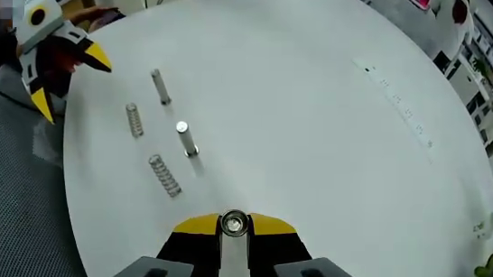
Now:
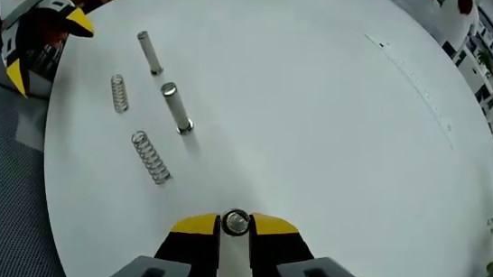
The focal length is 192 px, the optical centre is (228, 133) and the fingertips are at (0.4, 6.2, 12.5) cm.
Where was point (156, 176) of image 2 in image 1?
[170, 190]
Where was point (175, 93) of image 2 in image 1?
[187, 130]
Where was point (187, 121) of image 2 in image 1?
[194, 147]
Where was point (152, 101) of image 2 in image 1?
[163, 127]
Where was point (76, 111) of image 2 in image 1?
[93, 131]
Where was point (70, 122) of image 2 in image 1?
[88, 141]
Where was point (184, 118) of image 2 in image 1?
[191, 145]
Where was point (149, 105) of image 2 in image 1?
[161, 130]
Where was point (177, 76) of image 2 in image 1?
[184, 103]
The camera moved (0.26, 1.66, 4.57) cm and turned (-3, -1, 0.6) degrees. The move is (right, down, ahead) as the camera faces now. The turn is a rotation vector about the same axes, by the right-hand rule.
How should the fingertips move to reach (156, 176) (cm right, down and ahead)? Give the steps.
Same point in image 1: (170, 190)
Lens distortion: small
Corrected for the turn = (170, 190) rotated by (3, 1, -0.6) degrees = (175, 180)
Shift in x = 175 − 156 = 19 px
Pixels from centre = 175 − 228 = -53 px
Depth = (focal length × move right − pixels from centre × move ahead) / shift = (192 × 0.26 − (-53) × 4.57) / 19 = (49.92 − (-242.21)) / 19 = 292.13 / 19 = 15.4 cm
Right of the camera ≈ -6.2 cm
Down from the camera ≈ 3.7 cm
From the fingertips = (right, down, depth) − fingertips = (-6.2, 3.7, 15.4) − (0.4, 6.2, 12.5) = (-6.6, -2.5, 2.9) cm
Between the fingers? no
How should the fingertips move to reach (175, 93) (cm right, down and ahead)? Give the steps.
Same point in image 1: (187, 130)
Lens distortion: too large to triangulate
Estimated depth ≈ 13.3 cm
Right of the camera ≈ -3.8 cm
Down from the camera ≈ -2.9 cm
From the fingertips = (right, down, depth) − fingertips = (-3.8, -2.9, 13.3) − (0.4, 6.2, 12.5) = (-4.2, -9.1, 0.8) cm
Between the fingers? no
